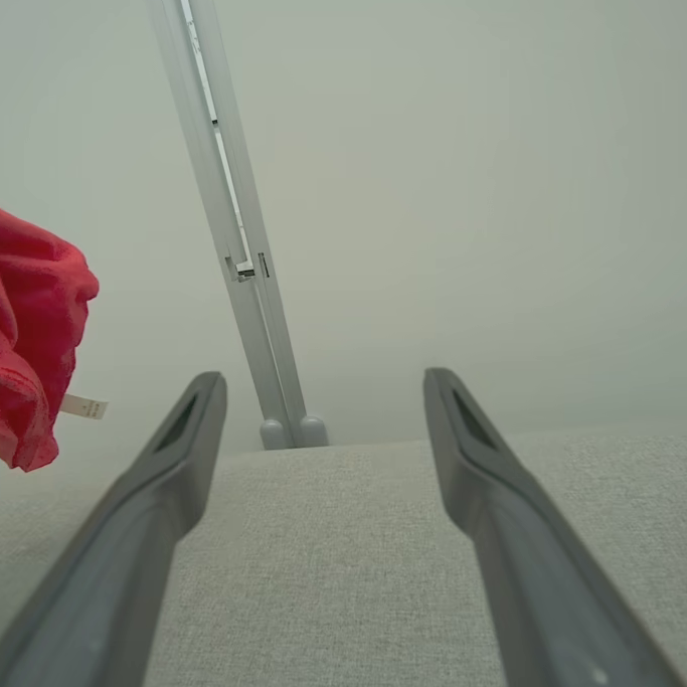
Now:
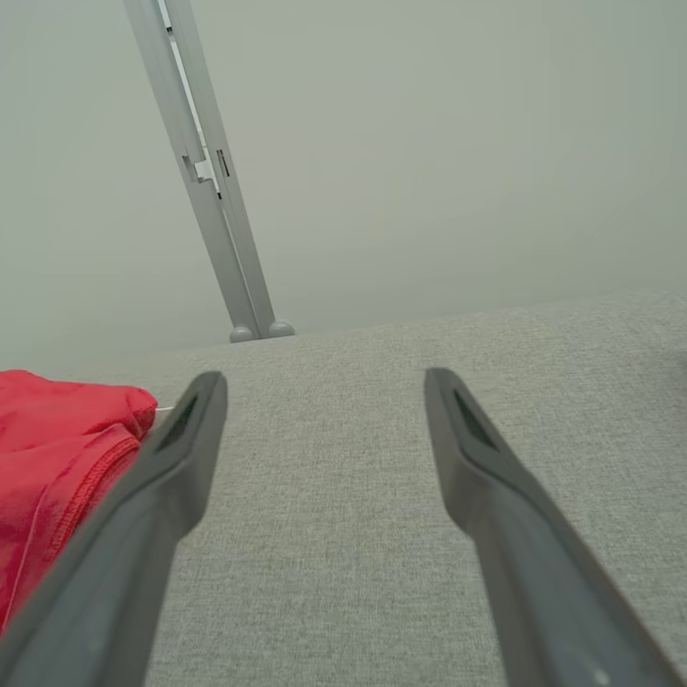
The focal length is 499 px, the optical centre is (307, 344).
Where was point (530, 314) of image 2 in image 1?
[579, 444]
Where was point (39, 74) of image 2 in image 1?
[95, 177]
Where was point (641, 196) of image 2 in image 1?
[684, 308]
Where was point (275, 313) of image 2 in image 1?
[306, 408]
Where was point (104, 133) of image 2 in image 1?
[150, 231]
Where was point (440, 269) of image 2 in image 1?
[476, 371]
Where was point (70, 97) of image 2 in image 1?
[122, 197]
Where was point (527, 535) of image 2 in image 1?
on the gripper
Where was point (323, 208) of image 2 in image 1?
[359, 308]
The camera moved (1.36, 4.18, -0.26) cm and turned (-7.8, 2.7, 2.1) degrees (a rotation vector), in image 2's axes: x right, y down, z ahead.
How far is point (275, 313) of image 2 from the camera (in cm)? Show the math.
Same point in image 1: (306, 408)
Lens distortion: small
Without the rotation = (306, 408) rotated by (7.8, -2.7, -2.1) degrees = (284, 340)
Parallax in y = 340 - 313 = 27 px
Pixels from centre = 340 - 344 = -4 px
Depth = (focal length * move down - pixels from centre * move ahead) / parallax = (499 * 4.18 - (-4) * (-0.26)) / 27 = (2085.82 - 1.04) / 27 = 2084.78 / 27 = 77.2 cm
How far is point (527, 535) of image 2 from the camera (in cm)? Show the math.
Same point in image 1: it moves with the camera, so can't triangulate
Estimated depth ~ 7.0 cm
